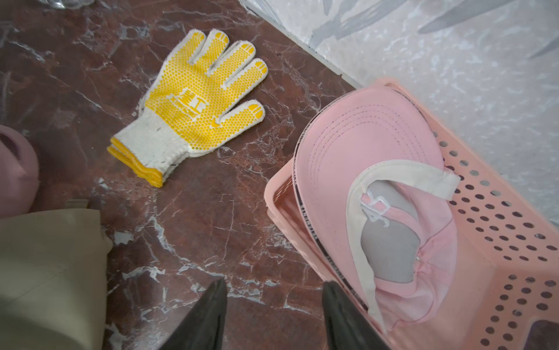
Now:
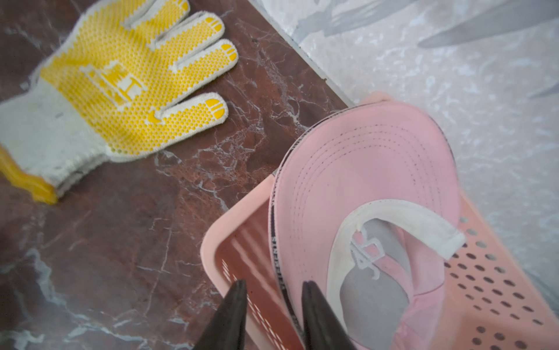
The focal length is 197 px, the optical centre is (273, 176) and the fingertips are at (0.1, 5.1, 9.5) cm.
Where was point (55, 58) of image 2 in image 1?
[151, 92]
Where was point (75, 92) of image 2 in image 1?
[165, 113]
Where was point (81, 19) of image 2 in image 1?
[164, 64]
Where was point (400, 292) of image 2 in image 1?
[409, 232]
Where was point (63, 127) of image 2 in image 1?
[162, 136]
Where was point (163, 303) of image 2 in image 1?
[235, 252]
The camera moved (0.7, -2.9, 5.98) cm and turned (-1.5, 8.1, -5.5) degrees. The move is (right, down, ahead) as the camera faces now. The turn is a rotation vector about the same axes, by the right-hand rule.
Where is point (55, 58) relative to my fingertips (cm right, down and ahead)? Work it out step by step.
Match in image 1: (151, 92)
Lens distortion: small
Corrected for the turn = (151, 92) rotated by (1.5, -8.1, 5.5) degrees = (117, 62)
Parallax in x = 117 - 55 = 62 px
Pixels from centre = 117 - 273 = -156 px
Depth = (focal length * move right - pixels from centre * move ahead) / parallax = (197 * 0.7 - (-156) * 5.98) / 62 = (137.9 - (-932.88)) / 62 = 1070.78 / 62 = 17.3 cm
Right of the camera: about -19.2 cm
Down from the camera: about -9.7 cm
Offset = (right, down, depth) - fingertips = (-19.2, -9.7, 17.3) - (0.1, 5.1, 9.5) = (-19.3, -14.8, 7.8) cm
Would closing now pinch that exact spot? no
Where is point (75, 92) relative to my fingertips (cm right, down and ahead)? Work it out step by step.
Match in image 1: (165, 113)
Lens distortion: small
Corrected for the turn = (165, 113) rotated by (1.5, -8.1, 5.5) degrees = (132, 88)
Parallax in x = 132 - 75 = 57 px
Pixels from centre = 132 - 273 = -141 px
Depth = (focal length * move right - pixels from centre * move ahead) / parallax = (197 * 0.7 - (-141) * 5.98) / 57 = (137.9 - (-843.18)) / 57 = 981.08 / 57 = 17.2 cm
Right of the camera: about -17.4 cm
Down from the camera: about -6.8 cm
Offset = (right, down, depth) - fingertips = (-17.4, -6.8, 17.2) - (0.1, 5.1, 9.5) = (-17.5, -11.9, 7.7) cm
Would closing now pinch that exact spot? no
